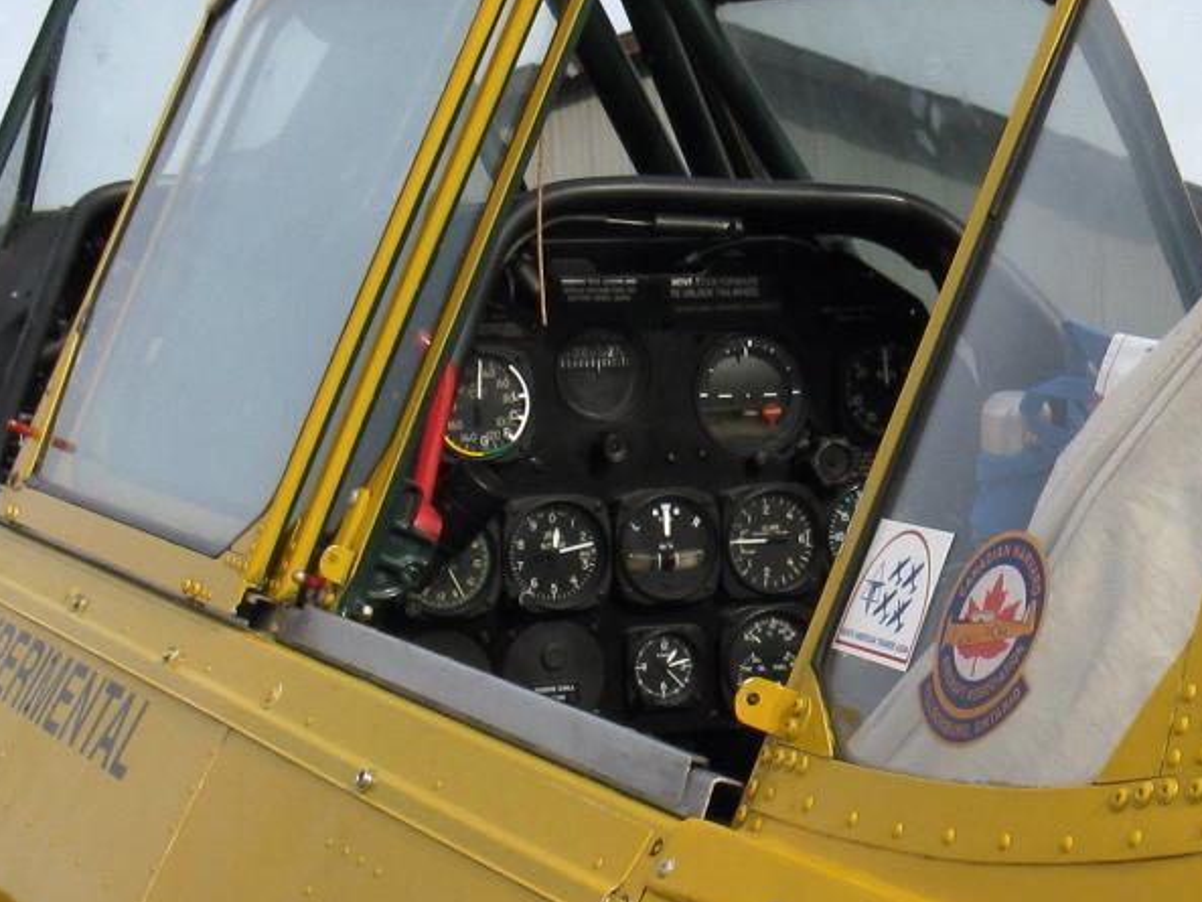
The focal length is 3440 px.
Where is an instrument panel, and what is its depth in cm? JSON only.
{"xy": [653, 469], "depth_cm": 322.0}
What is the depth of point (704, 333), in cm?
327.3
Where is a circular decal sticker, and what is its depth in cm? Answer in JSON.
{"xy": [984, 641], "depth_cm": 174.9}
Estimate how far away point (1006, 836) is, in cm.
164.9
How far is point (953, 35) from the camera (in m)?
3.373
